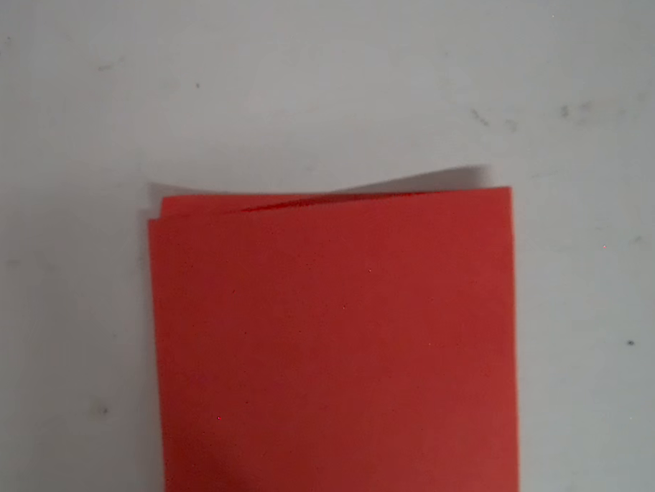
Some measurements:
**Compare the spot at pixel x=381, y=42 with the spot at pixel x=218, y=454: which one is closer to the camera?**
spot at pixel x=218, y=454

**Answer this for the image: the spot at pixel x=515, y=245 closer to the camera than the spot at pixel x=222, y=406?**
no

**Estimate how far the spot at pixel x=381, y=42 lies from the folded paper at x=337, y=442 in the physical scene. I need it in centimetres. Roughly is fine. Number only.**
8

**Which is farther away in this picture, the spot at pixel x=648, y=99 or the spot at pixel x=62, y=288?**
spot at pixel x=648, y=99

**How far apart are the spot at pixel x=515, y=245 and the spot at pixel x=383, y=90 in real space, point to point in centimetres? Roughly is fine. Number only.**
4

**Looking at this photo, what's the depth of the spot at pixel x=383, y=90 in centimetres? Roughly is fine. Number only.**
11

